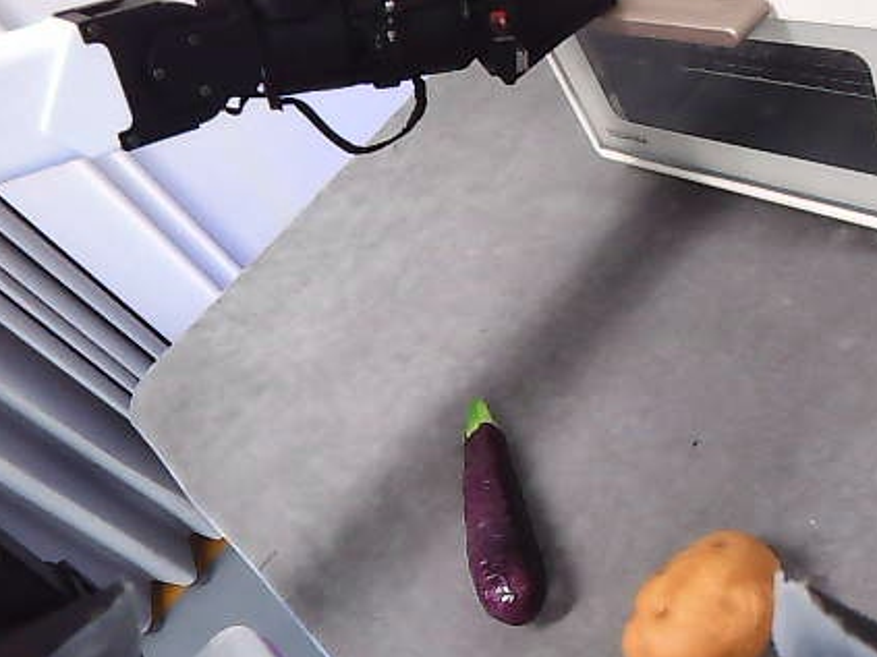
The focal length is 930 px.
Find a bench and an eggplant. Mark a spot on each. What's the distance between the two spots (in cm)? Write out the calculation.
Bench: pixel (830, 409), depth ≈ 53.8 cm
Eggplant: pixel (498, 519), depth ≈ 57.3 cm
Difference across the image ≈ 20.1 cm
Depth difference = 57.3 - 53.8 = 3.5 cm
Distance = √(difference across the image² + depth difference²) = √(20.1² + 3.5²) = 20.4 cm
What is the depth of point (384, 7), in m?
0.476
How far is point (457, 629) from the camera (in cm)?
58.2
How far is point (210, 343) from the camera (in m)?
0.903
